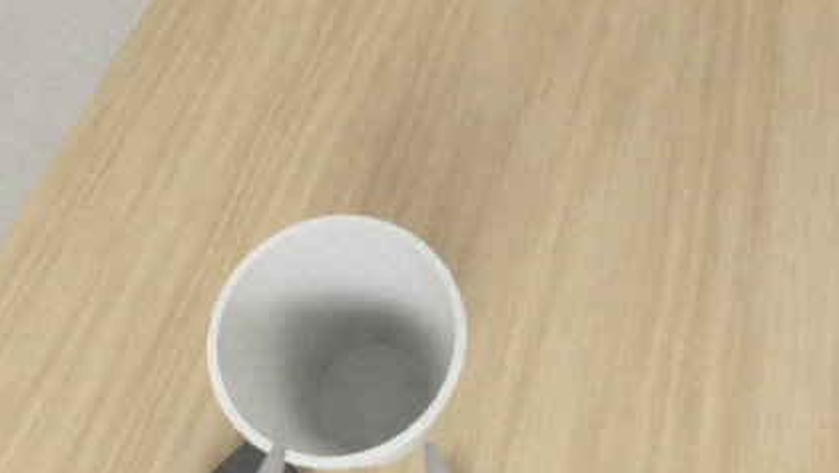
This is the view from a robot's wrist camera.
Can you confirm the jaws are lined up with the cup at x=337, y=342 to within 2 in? nope
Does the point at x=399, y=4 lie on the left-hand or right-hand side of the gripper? right
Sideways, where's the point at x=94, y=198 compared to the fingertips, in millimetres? left: 152 mm
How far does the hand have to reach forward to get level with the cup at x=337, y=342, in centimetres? 14.8 cm
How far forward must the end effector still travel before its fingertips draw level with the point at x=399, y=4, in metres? 0.327 m
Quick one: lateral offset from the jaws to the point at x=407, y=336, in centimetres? right: 1.9 cm
